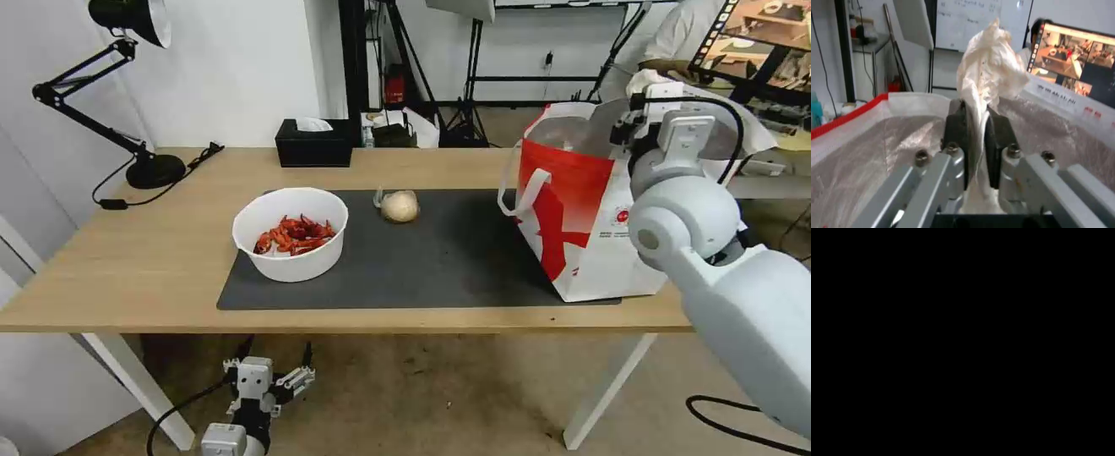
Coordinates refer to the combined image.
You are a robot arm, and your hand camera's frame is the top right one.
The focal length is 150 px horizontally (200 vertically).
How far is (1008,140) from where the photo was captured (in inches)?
3.86

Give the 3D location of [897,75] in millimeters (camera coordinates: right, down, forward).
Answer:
(-1239, -526, 2843)

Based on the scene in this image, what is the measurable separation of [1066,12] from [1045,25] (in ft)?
8.55

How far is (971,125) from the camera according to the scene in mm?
119

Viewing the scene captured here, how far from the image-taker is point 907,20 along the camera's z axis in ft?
5.13

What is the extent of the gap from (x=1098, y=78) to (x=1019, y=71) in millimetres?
1161

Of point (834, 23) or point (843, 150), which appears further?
point (834, 23)

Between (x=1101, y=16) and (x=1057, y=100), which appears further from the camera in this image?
(x=1101, y=16)

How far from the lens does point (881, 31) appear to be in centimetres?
243.7

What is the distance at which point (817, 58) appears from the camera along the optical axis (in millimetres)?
874

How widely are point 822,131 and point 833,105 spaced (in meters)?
1.05

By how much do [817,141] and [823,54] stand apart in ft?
3.53

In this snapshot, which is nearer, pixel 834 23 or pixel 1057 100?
pixel 1057 100

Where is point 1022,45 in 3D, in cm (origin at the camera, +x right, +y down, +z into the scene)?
(117.8, -102.9, 309.6)

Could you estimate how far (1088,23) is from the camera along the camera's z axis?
10.408ft

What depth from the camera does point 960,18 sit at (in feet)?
8.55

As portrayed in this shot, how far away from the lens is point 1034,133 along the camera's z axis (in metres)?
0.25
